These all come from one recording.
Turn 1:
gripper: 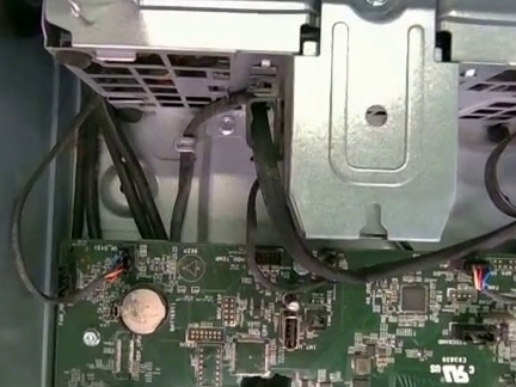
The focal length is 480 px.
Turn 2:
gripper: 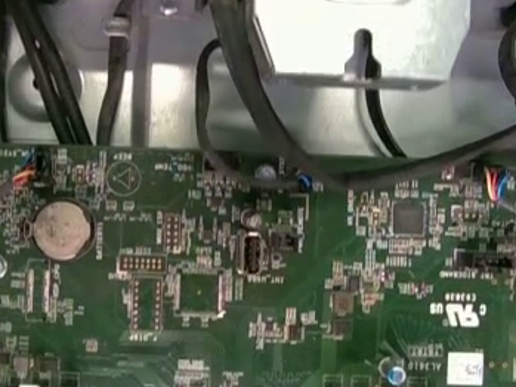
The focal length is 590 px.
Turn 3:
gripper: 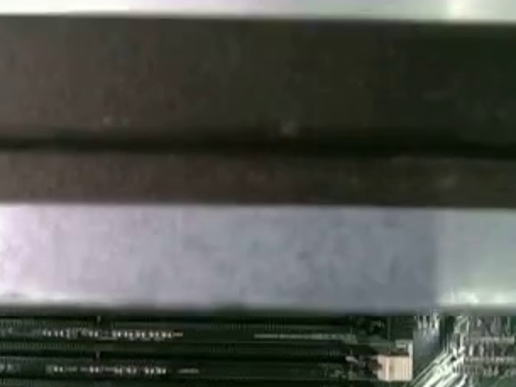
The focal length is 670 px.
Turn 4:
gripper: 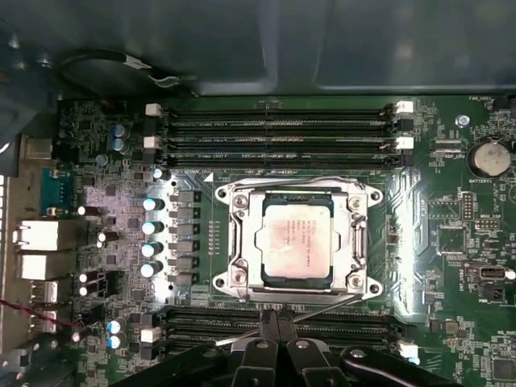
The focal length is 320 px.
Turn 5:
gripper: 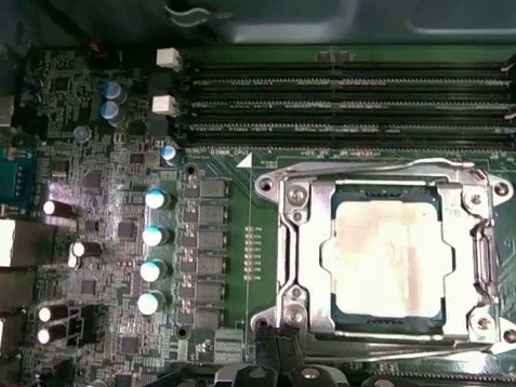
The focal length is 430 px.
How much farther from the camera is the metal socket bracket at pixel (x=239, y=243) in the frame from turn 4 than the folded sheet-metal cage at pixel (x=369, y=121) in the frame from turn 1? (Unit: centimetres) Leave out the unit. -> 5.8
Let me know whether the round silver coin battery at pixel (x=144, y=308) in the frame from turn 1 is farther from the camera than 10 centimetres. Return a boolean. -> True
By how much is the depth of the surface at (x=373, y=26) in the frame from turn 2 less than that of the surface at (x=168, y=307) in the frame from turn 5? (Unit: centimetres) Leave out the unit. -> 4.2
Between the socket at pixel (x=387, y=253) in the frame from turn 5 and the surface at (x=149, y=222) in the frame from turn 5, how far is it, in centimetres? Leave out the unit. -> 9.7
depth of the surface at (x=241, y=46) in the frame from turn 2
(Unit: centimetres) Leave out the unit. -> 14.0
